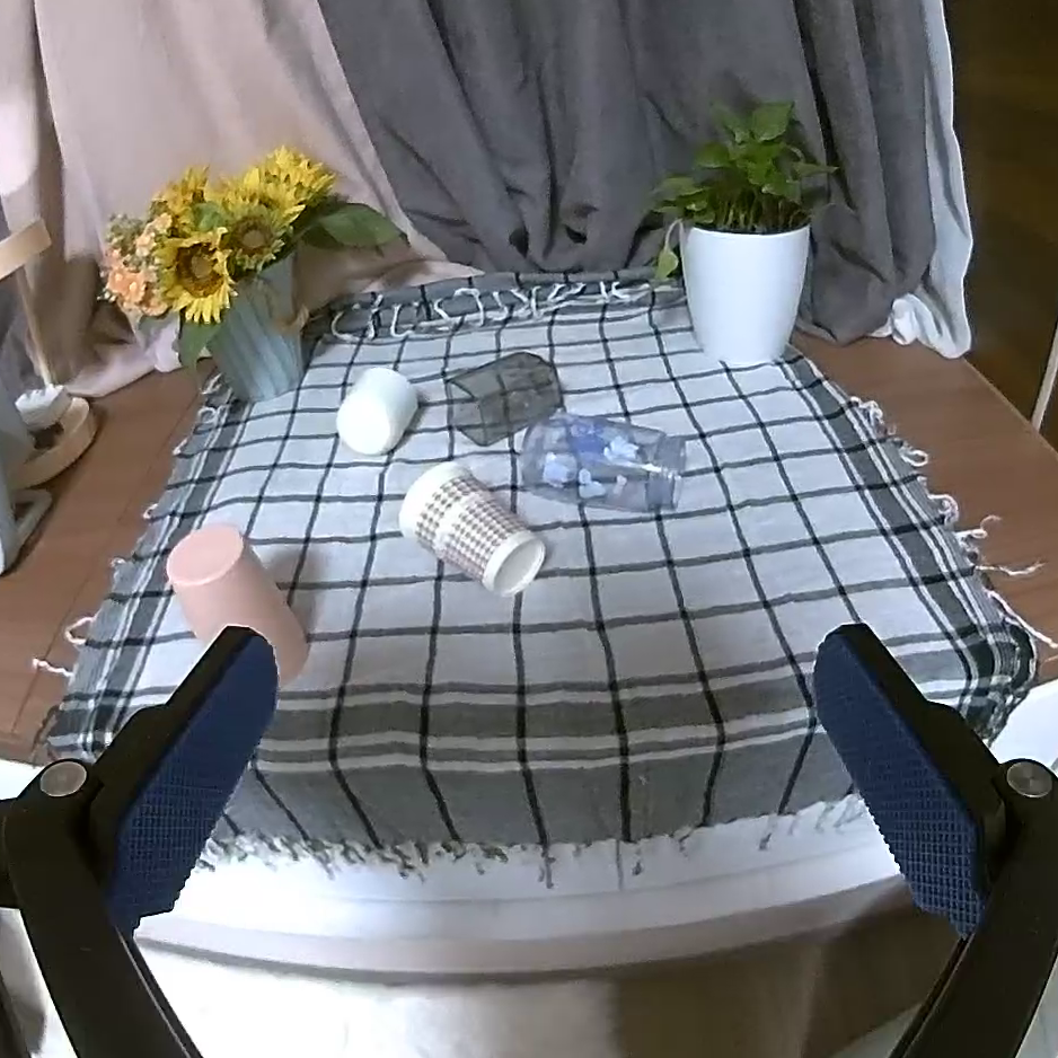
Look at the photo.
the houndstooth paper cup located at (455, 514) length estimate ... 4.3 inches.
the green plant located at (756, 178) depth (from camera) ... 24.2 inches.
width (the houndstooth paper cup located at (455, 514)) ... 2.2 inches.
